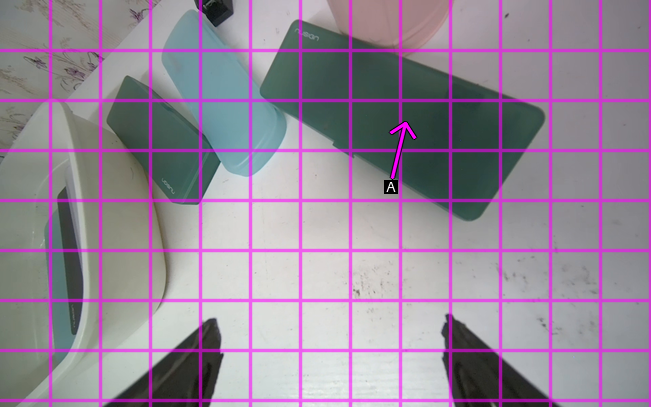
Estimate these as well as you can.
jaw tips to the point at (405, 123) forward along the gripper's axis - 4 inches
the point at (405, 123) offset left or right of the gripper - 2 inches right
